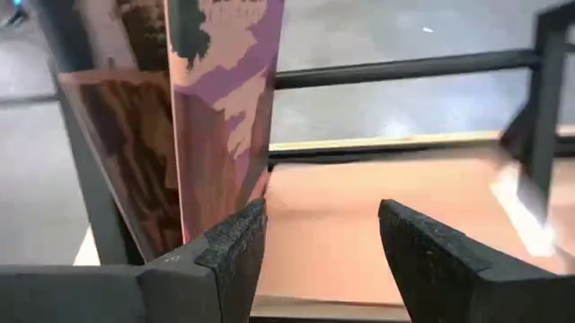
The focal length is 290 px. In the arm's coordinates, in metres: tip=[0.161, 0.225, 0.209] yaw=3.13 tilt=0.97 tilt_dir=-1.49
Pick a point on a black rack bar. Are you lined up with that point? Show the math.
Black rack bar: at (491, 61)
Going straight down, the gripper lands at: (329, 308)
Offset right in the image ~ 0.145 m
Offset up in the image ~ 0.153 m
Image right, in the arm's axes = (cos(yaw), sin(yaw)) = (cos(3.13), sin(3.13)) = (-1.000, 0.012)
Image up, in the arm's axes = (-sin(yaw), cos(yaw)) = (-0.012, -1.000)
Move = offset right * image right + offset up * image up = 0.145 * (-1.000, 0.012) + 0.153 * (-0.012, -1.000) = (-0.147, -0.151) m
New position = tip + move = (0.161, 0.225) + (-0.147, -0.151) = (0.014, 0.074) m
Length of the move = sqrt((-0.147)**2 + (-0.151)**2) = 0.211 m
Lined up (within 0.02 m)? 0.211 >= 0.02, so no
